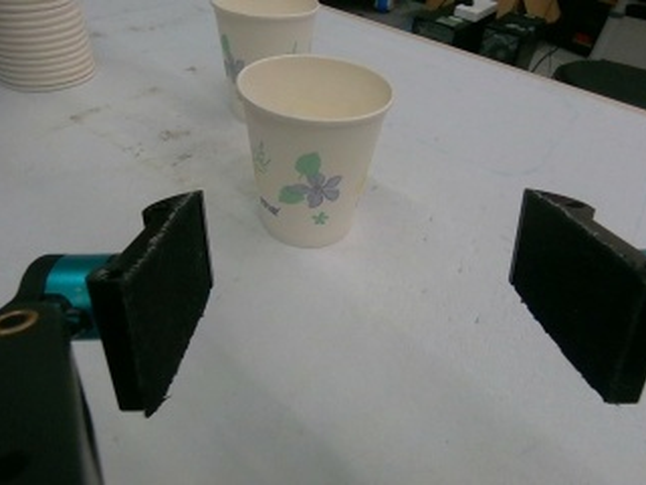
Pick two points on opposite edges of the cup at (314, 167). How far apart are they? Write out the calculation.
Actual size ≈ 9.7 cm
Edges: (314, 57), (314, 245)
Size in the image = 245 - 57 = 188 px
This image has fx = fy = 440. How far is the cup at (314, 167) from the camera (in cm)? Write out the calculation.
Distance = focal length · actual size / size in the image = 440 · 9.7 / 188 = 22.7 cm
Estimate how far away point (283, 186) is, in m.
0.213
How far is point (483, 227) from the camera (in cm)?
26.4
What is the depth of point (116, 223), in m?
0.240
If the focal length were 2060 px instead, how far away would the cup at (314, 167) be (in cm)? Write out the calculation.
Distance = focal length · actual size / size in the image = 2060 · 9.7 / 188 = 106.3 cm
